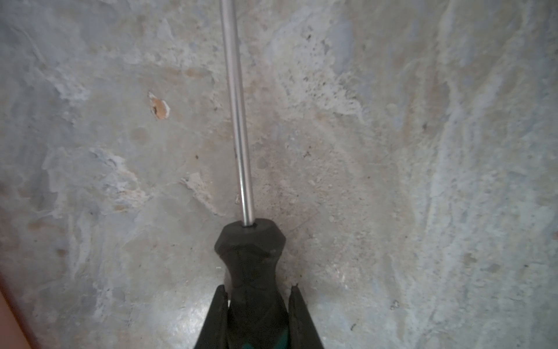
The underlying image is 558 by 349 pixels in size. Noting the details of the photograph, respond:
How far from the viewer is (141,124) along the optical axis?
90 mm

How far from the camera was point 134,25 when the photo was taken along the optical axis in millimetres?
85

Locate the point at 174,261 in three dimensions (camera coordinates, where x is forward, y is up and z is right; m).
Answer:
(0.098, -0.037, -0.049)

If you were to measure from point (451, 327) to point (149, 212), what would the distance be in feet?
0.531

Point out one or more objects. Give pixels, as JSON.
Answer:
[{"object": "screwdriver", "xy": [250, 272]}]

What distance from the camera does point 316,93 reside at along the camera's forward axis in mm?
88

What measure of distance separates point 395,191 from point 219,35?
0.340 feet

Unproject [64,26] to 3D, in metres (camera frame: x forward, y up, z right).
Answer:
(0.085, 0.064, -0.090)

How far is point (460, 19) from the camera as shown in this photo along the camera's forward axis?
8.3 cm

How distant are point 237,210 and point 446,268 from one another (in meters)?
0.107

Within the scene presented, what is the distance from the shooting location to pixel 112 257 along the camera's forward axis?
98mm

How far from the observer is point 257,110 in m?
0.089

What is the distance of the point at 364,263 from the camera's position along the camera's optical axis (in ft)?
0.320

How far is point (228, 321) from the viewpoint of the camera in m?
0.077

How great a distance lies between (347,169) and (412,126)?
34mm
